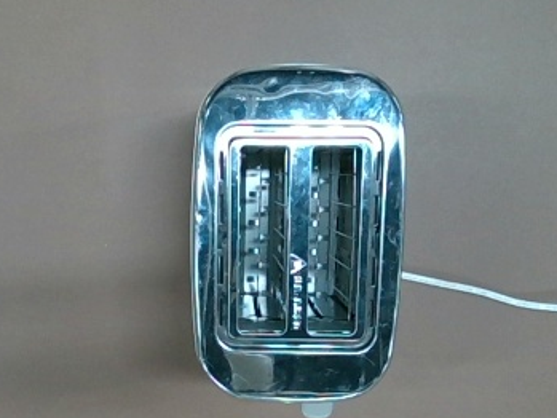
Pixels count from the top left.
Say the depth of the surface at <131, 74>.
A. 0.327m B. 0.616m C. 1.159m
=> B.
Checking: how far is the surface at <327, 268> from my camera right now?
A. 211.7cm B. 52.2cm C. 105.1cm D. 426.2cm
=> B.
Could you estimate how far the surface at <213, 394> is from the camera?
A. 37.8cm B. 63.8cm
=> B.
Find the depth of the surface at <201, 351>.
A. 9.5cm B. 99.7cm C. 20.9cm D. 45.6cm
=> D.
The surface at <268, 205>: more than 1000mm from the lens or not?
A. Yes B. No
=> B.
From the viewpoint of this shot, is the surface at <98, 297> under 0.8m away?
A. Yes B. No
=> A.
